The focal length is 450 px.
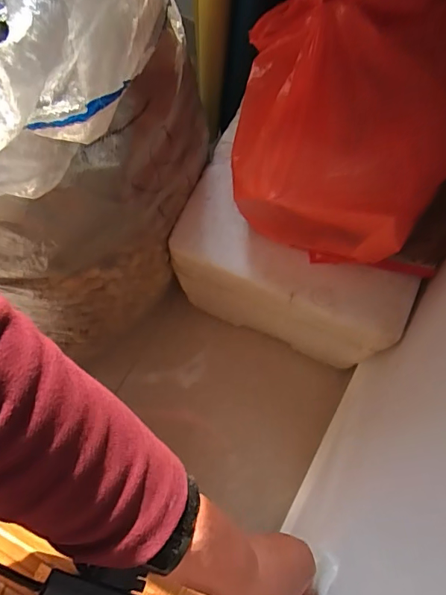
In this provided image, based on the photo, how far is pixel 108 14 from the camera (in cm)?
36.5

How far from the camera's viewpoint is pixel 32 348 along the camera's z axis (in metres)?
0.209

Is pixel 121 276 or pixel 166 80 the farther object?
pixel 121 276

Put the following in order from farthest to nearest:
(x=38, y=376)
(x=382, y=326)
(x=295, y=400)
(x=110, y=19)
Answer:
(x=295, y=400)
(x=382, y=326)
(x=110, y=19)
(x=38, y=376)

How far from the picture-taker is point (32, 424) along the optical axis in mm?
205

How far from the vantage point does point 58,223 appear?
478mm

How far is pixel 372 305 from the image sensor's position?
1.882 ft

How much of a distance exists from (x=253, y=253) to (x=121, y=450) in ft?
1.320

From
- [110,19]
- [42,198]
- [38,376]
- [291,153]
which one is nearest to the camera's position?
[38,376]

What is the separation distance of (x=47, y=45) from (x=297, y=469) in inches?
28.70

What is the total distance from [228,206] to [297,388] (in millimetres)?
390

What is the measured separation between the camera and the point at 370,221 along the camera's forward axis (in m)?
0.502

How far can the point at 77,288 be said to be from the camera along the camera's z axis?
0.578 m

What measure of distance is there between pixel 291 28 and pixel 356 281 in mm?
307

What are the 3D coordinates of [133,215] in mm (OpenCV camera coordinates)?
(-104, -96, 532)

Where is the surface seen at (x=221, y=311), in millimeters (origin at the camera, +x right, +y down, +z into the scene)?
(-1, 25, 810)

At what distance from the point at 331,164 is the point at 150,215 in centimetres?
22.4

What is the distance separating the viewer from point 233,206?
0.616m

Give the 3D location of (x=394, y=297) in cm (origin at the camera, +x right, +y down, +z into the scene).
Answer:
(22.6, -0.1, 57.8)

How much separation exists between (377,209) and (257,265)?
6.88 inches

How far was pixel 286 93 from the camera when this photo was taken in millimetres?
483

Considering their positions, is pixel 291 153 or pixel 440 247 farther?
pixel 440 247

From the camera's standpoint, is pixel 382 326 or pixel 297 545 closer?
pixel 297 545
